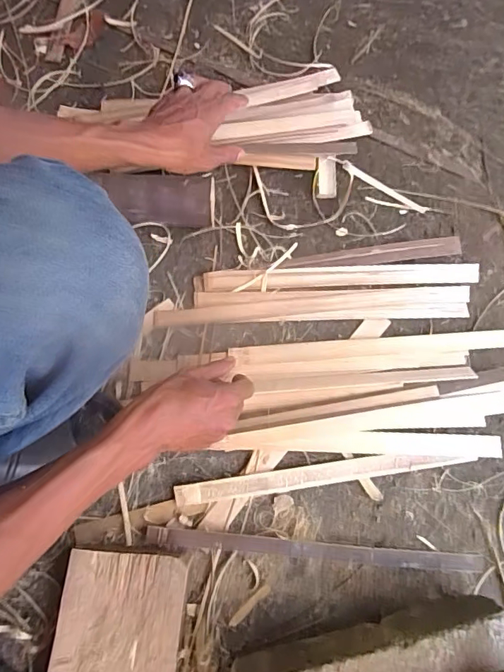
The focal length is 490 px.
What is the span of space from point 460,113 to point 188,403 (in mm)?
568

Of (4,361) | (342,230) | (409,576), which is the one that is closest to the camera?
(4,361)

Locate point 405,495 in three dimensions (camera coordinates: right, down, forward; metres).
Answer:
(0.174, 0.181, 0.550)

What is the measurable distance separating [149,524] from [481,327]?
0.46 meters

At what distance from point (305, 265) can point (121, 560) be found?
0.40 meters

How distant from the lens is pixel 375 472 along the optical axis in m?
0.56

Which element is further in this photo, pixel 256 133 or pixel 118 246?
pixel 256 133

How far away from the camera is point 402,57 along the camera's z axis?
0.70m

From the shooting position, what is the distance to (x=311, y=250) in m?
0.63

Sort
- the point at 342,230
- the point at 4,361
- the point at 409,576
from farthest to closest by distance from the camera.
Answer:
the point at 342,230 → the point at 409,576 → the point at 4,361

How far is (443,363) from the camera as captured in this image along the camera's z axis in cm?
57.8

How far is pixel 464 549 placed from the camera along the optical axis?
0.53 m

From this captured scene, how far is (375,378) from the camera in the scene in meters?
0.57

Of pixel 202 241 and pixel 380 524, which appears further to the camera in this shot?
pixel 202 241

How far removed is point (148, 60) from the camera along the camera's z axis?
707mm

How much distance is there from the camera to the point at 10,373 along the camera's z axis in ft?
0.71

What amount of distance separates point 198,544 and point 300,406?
0.19 m

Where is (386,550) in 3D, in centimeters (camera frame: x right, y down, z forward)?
(14.6, 23.3, 52.5)

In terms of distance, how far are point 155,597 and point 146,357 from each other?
0.855 feet

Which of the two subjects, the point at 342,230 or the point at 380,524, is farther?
the point at 342,230

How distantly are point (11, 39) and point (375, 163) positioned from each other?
56.3cm

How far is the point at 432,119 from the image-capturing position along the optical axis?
0.68 m

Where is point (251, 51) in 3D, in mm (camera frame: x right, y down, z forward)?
(-1, -415, 708)
